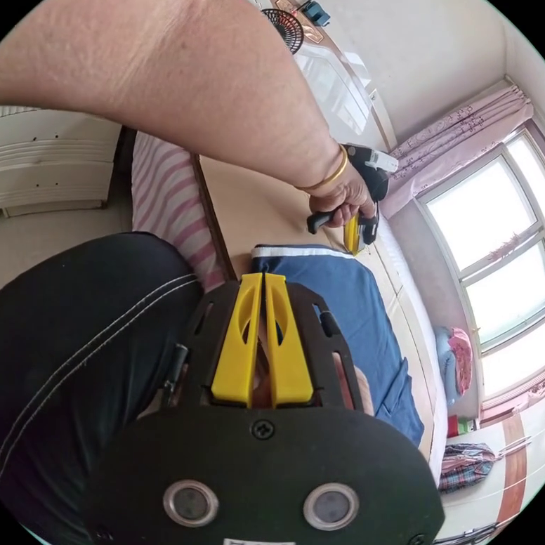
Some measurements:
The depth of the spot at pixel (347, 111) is 1.43 metres.
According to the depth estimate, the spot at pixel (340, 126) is 1.59 metres from the camera.
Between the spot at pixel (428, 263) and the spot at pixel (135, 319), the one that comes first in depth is the spot at pixel (135, 319).
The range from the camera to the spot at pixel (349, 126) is 1.63 metres.
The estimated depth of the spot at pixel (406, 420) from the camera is 0.43 metres.
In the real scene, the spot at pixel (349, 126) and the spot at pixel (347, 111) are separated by 0.21 metres, point to point.
